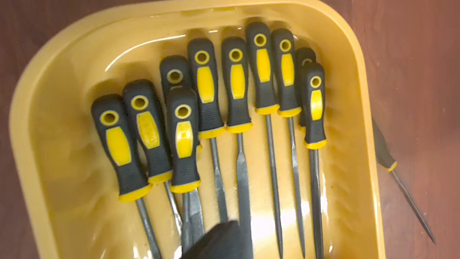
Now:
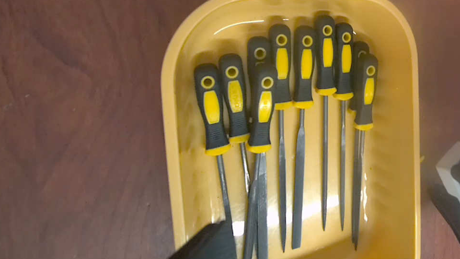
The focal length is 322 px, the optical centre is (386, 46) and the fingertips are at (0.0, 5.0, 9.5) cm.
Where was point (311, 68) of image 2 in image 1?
[245, 85]
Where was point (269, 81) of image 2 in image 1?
[186, 109]
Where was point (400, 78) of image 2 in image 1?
[349, 87]
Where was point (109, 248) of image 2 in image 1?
out of view
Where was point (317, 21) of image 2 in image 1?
[248, 30]
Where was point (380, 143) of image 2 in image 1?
[337, 159]
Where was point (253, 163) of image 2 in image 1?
[181, 204]
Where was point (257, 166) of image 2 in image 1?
[187, 206]
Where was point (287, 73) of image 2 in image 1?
[214, 94]
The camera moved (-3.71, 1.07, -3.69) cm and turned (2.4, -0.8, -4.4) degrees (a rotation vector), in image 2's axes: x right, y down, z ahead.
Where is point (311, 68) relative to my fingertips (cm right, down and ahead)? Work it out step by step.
Same point in image 1: (245, 85)
Lens distortion: small
With the camera's turn undone = (245, 85) rotated by (-2.4, 0.8, 4.4) degrees = (247, 88)
Shift in x = 247 - 311 = -64 px
Pixels from centre = 247 - 386 = -139 px
Depth = (focal length * move right - pixels from centre * move ahead) / shift = (322 * (-3.71) - (-139) * (-3.69)) / (-64) = (-1194.62 - 512.91) / (-64) = -1707.53 / (-64) = 26.7 cm
Right of the camera: about -6.1 cm
Down from the camera: about 1.7 cm
Offset = (right, down, depth) - fingertips = (-6.1, 1.7, 26.7) - (0.0, 5.0, 9.5) = (-6.1, -3.3, 17.2) cm
Is that point where the fingertips would close? no
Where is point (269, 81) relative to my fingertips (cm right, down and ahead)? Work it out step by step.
Same point in image 1: (186, 109)
Lens distortion: small
With the camera's turn undone = (186, 109) rotated by (-2.4, 0.8, 4.4) degrees = (186, 107)
Shift in x = 186 - 269 = -83 px
Pixels from centre = 186 - 386 = -200 px
Depth = (focal length * move right - pixels from centre * move ahead) / shift = (322 * (-3.71) - (-200) * (-3.69)) / (-83) = (-1194.62 - 738) / (-83) = -1932.62 / (-83) = 23.3 cm
Right of the camera = (x - centre x) * depth / focal length = (269 - 386) * 23.3 / 322 = -8.5 cm
Down from the camera = (y - centre y) * depth / focal length = (81 - 46) * 23.3 / 322 = 2.5 cm
Offset = (right, down, depth) - fingertips = (-8.5, 2.5, 23.3) - (0.0, 5.0, 9.5) = (-8.5, -2.5, 13.8) cm
Is that point where the fingertips would close? no
